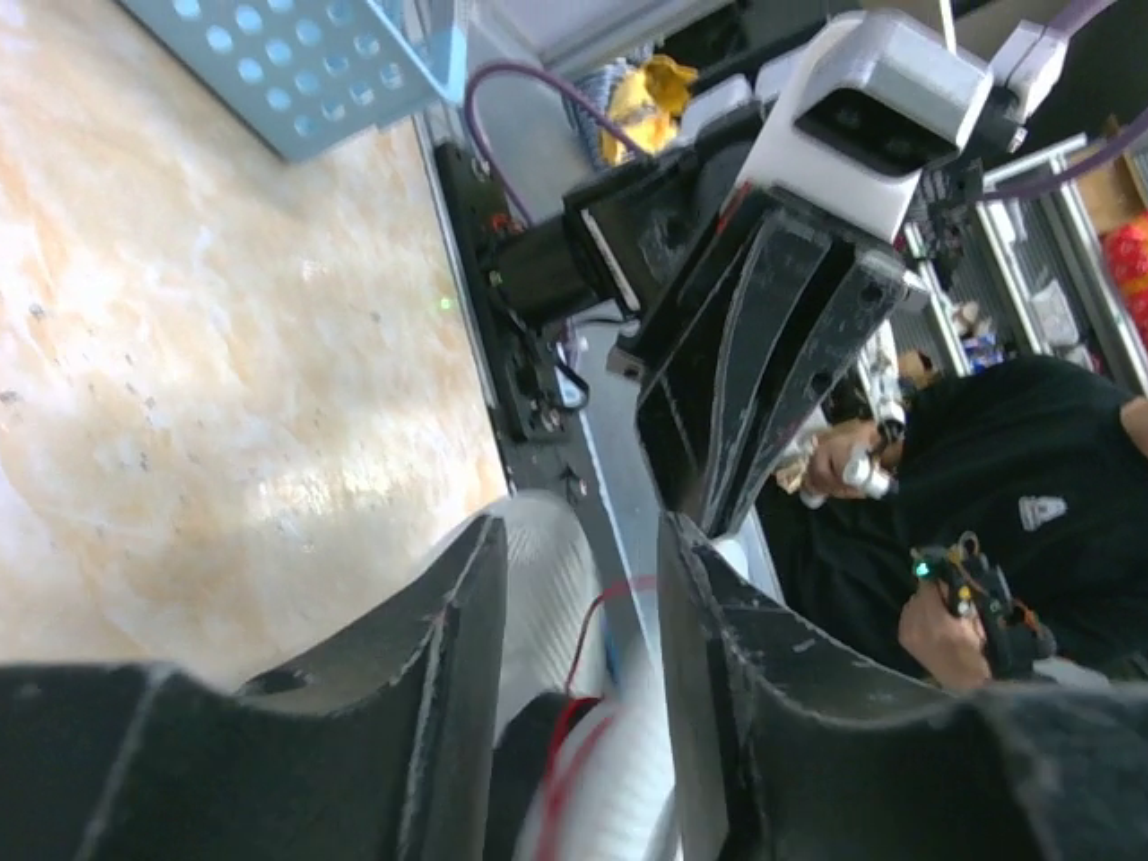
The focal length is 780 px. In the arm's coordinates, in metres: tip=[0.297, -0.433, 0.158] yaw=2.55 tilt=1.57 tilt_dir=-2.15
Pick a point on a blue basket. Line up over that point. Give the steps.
Blue basket: pixel (318, 67)
Spot straight below the gripper: (132, 689)
Gap right in the picture ≈ -0.047 m (measured in the arm's xy plane; from this camera angle, the point appears right of the landing spot)
Gap up in the picture ≈ 0.226 m
Picture right, in the arm's axes = (cos(yaw), sin(yaw)) = (cos(2.55), sin(2.55)) = (-0.830, 0.558)
Picture up, in the arm's axes = (-sin(yaw), cos(yaw)) = (-0.558, -0.830)
Move = gap right × picture right + gap up × picture up = -0.047 × (-0.830, 0.558) + 0.226 × (-0.558, -0.830) = (-0.087, -0.214) m
Target = tip + move = (0.297, -0.433) + (-0.087, -0.214) = (0.210, -0.647) m
Distance to move = √((-0.087)² + (-0.214)²) = 0.231 m
Lined up to begin with (within 0.02 m)? 0.231 ≥ 0.02, so no
